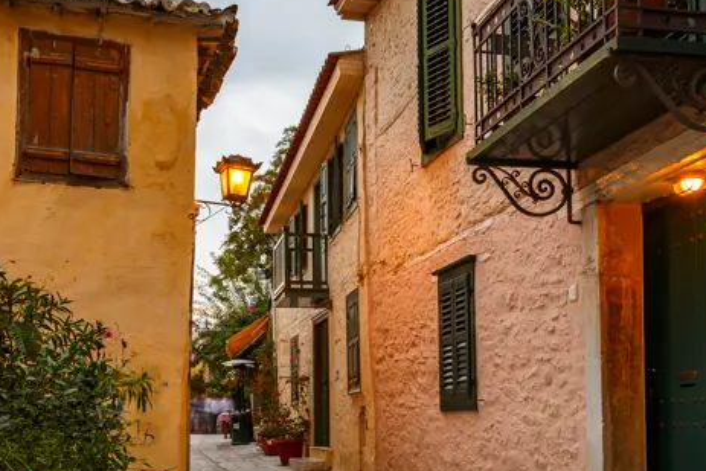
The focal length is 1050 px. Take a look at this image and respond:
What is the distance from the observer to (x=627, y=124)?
251 inches

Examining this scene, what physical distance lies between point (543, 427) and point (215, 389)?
893 inches

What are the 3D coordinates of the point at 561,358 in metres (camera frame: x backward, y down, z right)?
(-7.55, 0.89, 1.50)

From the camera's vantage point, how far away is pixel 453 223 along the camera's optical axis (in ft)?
32.6

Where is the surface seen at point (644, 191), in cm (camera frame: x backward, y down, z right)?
(-659, -28, 182)

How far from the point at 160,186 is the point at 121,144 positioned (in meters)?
0.55

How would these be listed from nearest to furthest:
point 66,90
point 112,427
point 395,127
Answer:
1. point 112,427
2. point 66,90
3. point 395,127

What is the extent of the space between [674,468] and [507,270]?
2398mm

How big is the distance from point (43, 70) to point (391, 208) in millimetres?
4208

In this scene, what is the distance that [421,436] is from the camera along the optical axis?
426 inches

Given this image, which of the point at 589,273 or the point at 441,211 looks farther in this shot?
the point at 441,211

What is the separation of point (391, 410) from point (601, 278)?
5468 mm

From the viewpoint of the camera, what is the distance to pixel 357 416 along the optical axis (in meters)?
13.5

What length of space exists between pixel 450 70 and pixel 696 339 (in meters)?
4.45

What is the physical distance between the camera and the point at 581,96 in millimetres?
5849

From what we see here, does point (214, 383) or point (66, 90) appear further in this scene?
point (214, 383)

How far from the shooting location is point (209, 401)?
32.2m

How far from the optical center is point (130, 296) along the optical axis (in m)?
9.62

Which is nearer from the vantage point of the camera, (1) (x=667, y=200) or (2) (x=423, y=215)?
(1) (x=667, y=200)

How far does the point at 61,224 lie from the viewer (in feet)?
31.5

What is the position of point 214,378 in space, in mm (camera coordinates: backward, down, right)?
(-30464, 4158, -4025)

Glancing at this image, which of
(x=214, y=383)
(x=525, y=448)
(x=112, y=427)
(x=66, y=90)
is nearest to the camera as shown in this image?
(x=112, y=427)

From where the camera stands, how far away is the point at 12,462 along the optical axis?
457 centimetres
